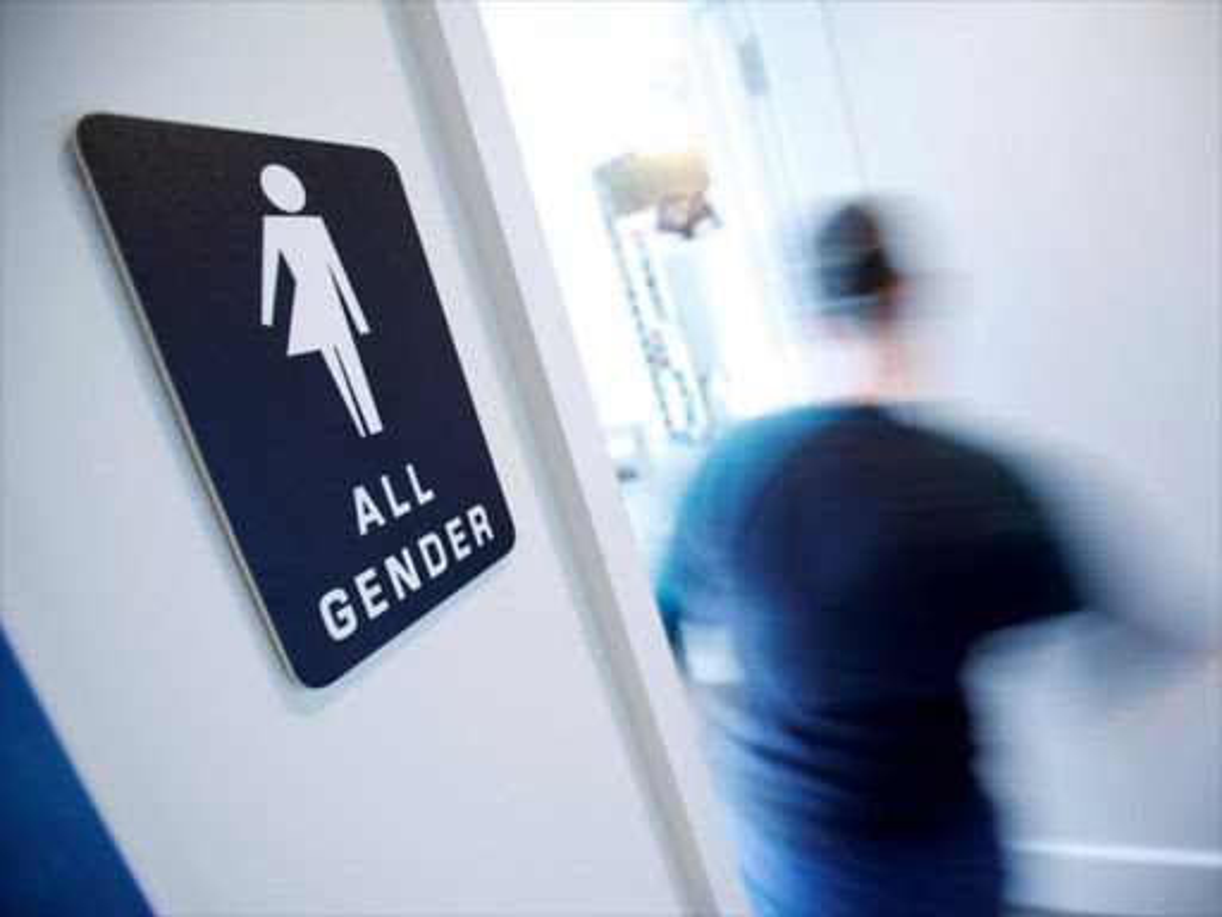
Operator: Okay, and how long is the rounded corner sign @ (304, 373)?
Robot: 0.220 m
Operator: Give the depth of the rounded corner sign @ (304, 373) relative to the camera.
Robot: 0.330 m
